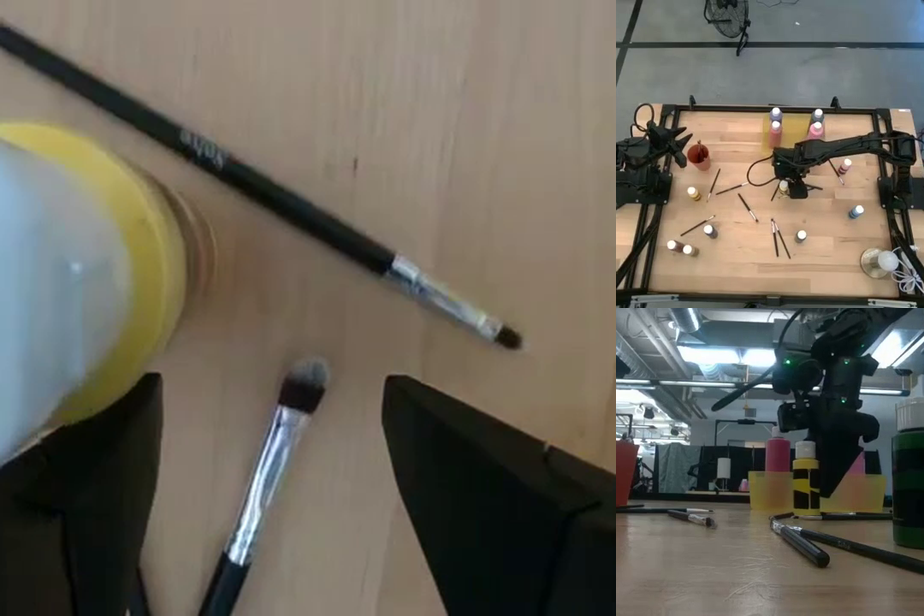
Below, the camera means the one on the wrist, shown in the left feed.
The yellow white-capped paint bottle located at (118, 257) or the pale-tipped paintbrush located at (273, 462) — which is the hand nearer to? the pale-tipped paintbrush
